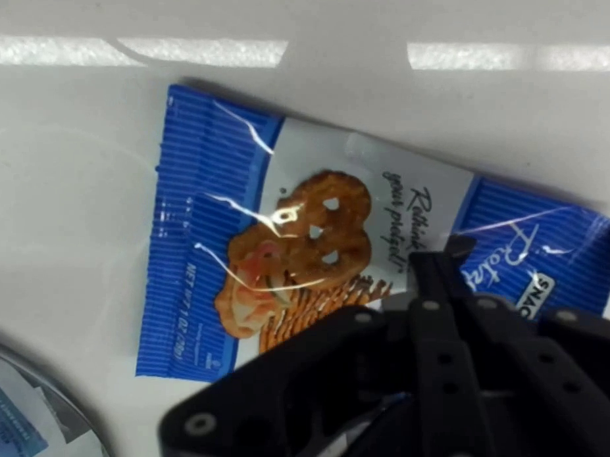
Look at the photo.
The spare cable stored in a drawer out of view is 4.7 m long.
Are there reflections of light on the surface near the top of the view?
Yes, bright white strips of reflected light show near the top.

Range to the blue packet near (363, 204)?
0.176 m

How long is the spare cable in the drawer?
4.7 m

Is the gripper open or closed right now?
It looks closed.

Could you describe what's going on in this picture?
A blue and silver-grey snack packet with pretzel pictures on it lies on a pale, shiny surface. A black gripper reaches in from the bottom right and covers part of the packet. At the lower left, the edge of a round container shows, with something blue and white inside.

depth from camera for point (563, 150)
0.176 m

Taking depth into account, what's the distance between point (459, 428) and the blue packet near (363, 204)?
0.110 m

